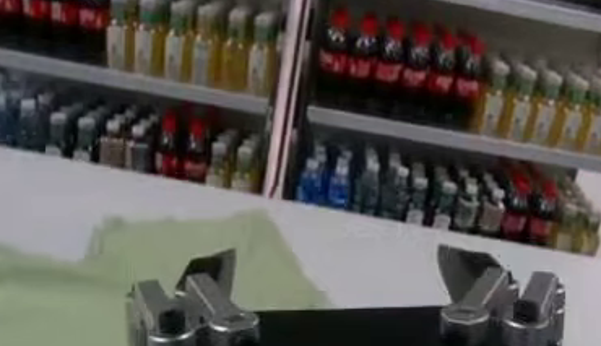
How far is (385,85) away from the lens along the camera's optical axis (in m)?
1.393

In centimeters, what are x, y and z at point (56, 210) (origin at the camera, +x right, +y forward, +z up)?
(-22.7, 52.5, -3.5)

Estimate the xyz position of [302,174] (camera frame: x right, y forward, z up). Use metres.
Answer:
(0.010, 1.460, -0.005)

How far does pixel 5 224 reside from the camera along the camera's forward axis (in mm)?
490

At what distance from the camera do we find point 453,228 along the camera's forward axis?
1.469 meters

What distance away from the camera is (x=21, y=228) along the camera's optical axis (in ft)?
1.602

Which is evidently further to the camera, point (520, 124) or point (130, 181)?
point (520, 124)

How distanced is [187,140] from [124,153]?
170mm

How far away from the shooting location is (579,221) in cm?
142.4

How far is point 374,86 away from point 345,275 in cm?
97.5

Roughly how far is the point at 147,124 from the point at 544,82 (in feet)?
3.536

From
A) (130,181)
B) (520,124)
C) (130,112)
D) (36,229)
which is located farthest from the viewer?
(130,112)

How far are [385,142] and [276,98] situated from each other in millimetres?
461

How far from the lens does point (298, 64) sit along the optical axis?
1266 millimetres

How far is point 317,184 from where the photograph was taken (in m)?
1.466

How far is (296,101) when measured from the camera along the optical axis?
1.319 meters

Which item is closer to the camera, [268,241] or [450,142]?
[268,241]

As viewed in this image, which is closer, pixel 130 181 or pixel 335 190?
pixel 130 181

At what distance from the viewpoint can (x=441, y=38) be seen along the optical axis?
1408 mm

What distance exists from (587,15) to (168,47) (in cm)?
105.2

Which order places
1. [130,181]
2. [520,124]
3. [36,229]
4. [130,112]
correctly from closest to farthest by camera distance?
[36,229] → [130,181] → [520,124] → [130,112]

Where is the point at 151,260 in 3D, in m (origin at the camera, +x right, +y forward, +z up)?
(-0.124, 0.468, -0.074)

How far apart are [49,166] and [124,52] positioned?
87.8cm
